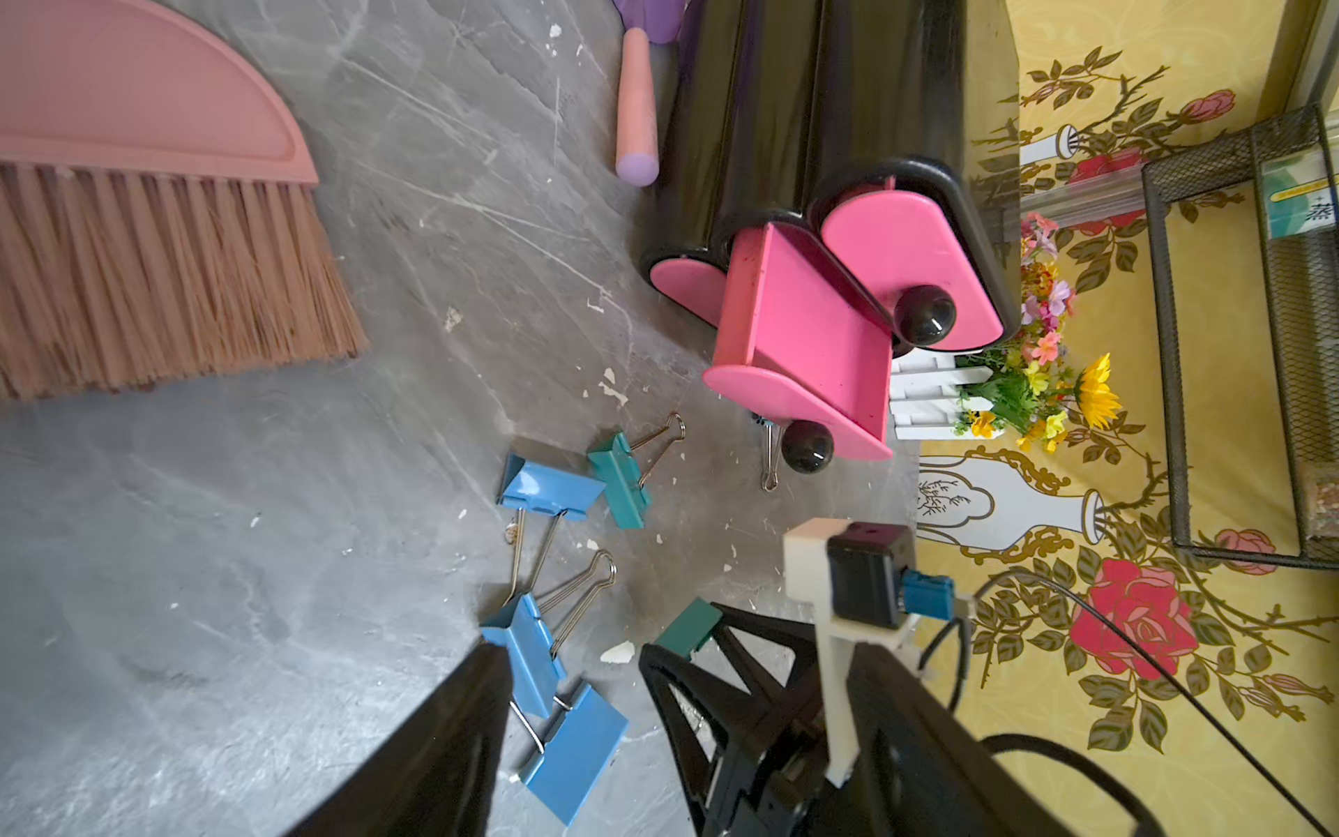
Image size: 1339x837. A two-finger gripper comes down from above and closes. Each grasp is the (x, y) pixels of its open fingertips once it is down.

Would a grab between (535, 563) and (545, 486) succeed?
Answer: No

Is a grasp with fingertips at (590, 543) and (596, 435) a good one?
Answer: No

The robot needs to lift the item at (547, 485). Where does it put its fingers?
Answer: [[543, 553], [556, 428]]

